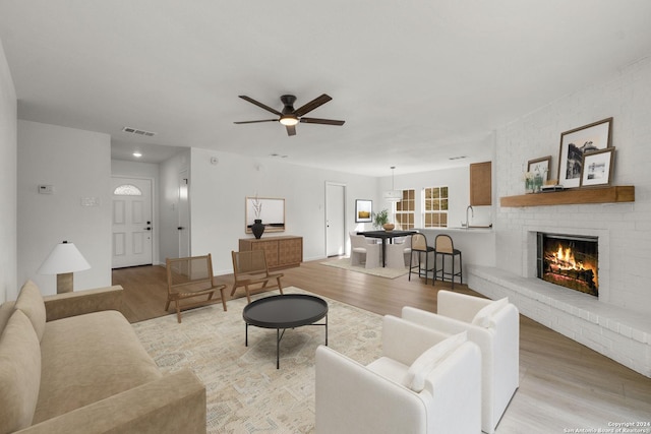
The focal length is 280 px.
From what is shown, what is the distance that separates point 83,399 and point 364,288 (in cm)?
399

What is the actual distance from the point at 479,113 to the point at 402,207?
594 centimetres

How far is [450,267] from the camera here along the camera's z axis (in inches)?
208

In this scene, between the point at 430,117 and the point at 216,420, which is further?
the point at 430,117

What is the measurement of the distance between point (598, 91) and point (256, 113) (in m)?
3.93

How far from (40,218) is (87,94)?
225 centimetres

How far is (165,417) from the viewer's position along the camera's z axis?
3.67ft

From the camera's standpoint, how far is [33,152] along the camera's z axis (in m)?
3.98

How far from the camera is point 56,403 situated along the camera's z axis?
1315 millimetres

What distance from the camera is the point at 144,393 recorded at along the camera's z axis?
1175mm

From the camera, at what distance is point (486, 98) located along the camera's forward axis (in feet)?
10.8

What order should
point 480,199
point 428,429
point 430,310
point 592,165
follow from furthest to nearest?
point 480,199 > point 430,310 > point 592,165 > point 428,429

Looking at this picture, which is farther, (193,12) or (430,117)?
(430,117)

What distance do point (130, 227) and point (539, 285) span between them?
8.42 metres

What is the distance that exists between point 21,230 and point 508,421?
19.6ft

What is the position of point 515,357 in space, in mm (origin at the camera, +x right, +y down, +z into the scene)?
(1382, 1023, 2004)

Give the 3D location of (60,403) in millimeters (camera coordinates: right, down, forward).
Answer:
(-1270, 892, 1318)

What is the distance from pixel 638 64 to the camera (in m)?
2.55

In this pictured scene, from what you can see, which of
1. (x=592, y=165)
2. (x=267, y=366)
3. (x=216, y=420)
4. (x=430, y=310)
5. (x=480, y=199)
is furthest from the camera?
(x=480, y=199)

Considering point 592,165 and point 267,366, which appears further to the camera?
point 592,165

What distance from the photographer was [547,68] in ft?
8.71

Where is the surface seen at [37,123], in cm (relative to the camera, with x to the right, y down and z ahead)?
(-421, -136, 401)

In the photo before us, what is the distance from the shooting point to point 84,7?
183 centimetres
